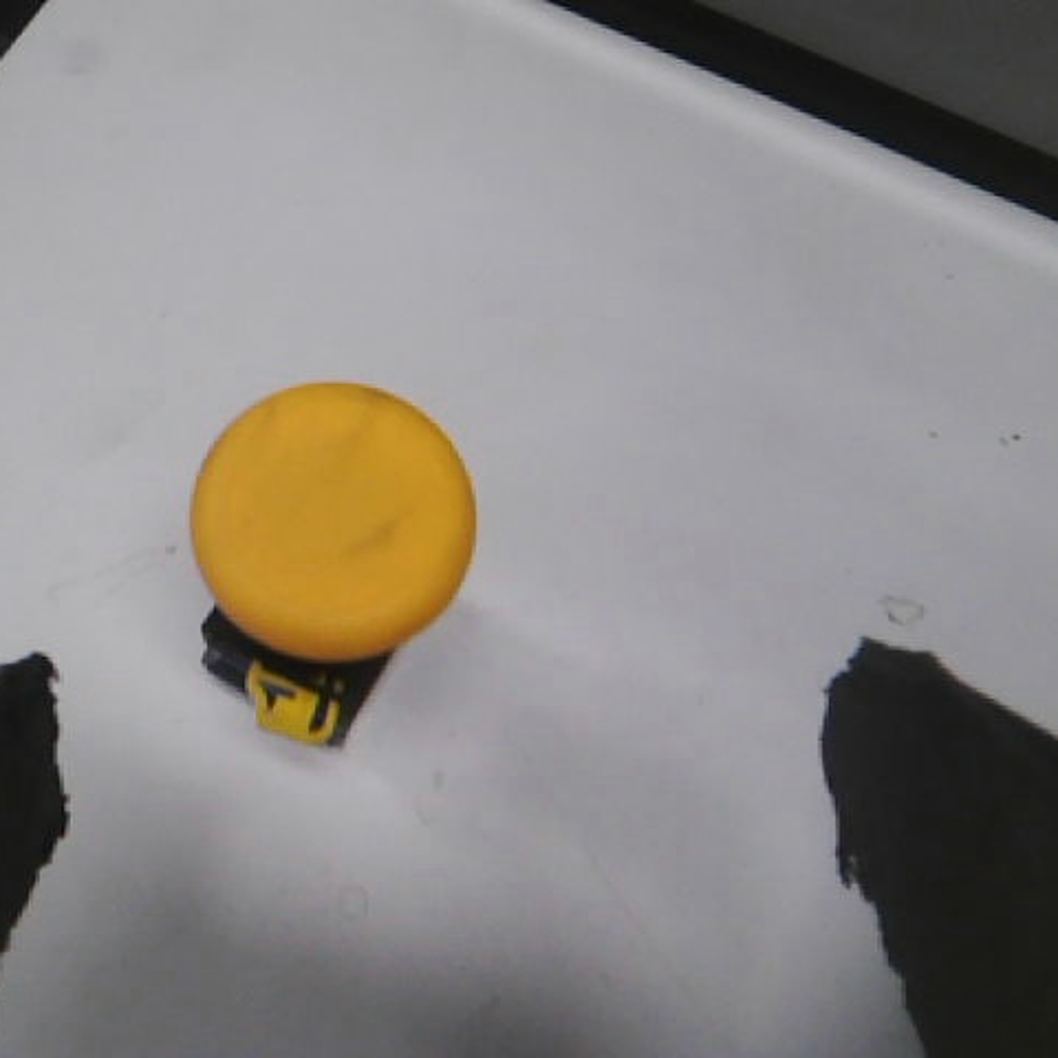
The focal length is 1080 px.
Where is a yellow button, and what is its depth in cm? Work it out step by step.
Position in the image: (331, 497)
Endpoints: (192, 522), (474, 522)
Apparent span = 474 − 192 = 282 px
Physical span ≈ 3.7 cm
Distance from the camera = focal length × physical span / apparent span = 1080 × 3.7 / 282 = 14.2 cm
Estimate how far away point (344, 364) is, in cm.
23.4
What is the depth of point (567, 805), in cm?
20.5
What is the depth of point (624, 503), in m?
0.230
